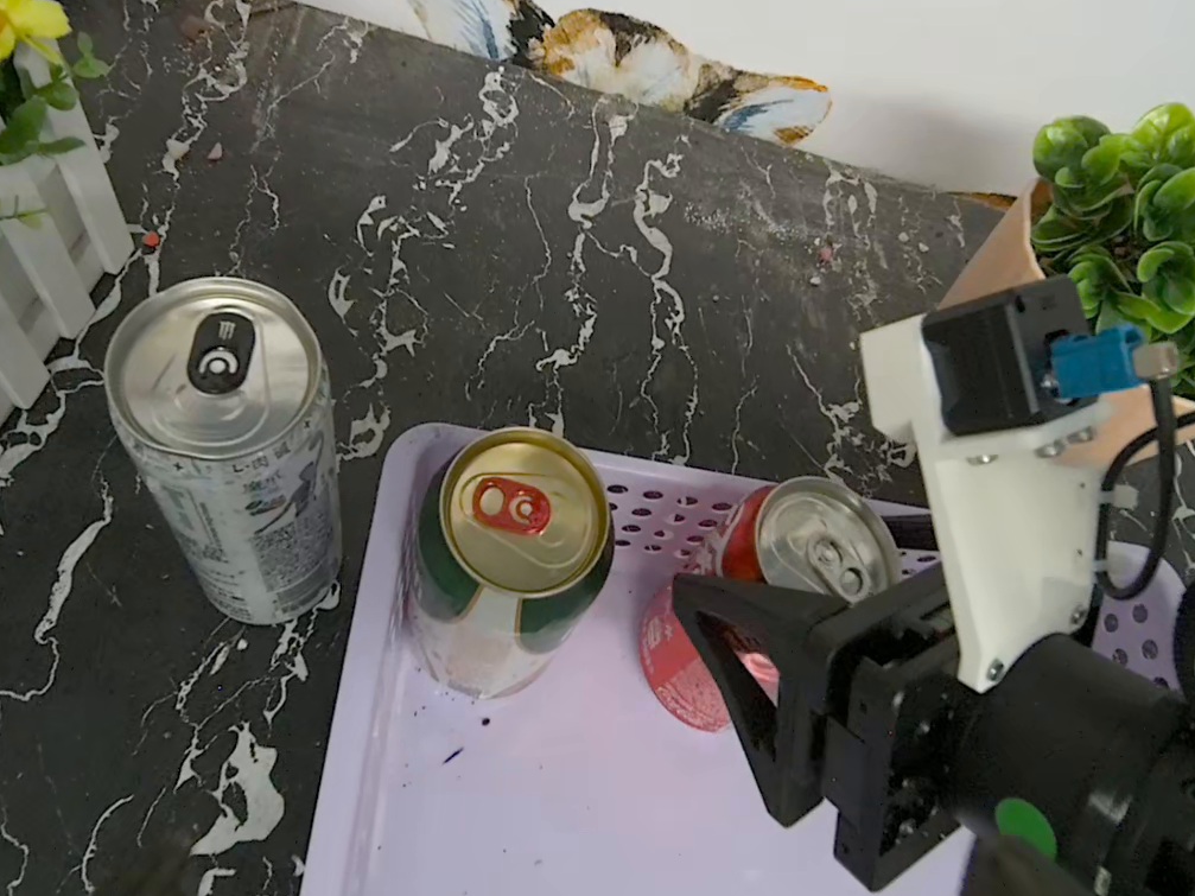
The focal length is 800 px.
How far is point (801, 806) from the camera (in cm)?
24.3
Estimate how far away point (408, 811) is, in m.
0.307
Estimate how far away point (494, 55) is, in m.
0.537
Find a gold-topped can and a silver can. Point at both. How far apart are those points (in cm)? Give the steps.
Gold-topped can: at (510, 555), depth: about 24.5 cm
Silver can: at (217, 388), depth: about 21.5 cm
Offset in the image plane: about 8.9 cm
Depth offset = 24.5 - 21.5 = 3.0 cm
Total distance = sqrt(offset in the image plane^2 + depth offset^2) = sqrt(8.9^2 + 3.0^2) = 9.4 cm
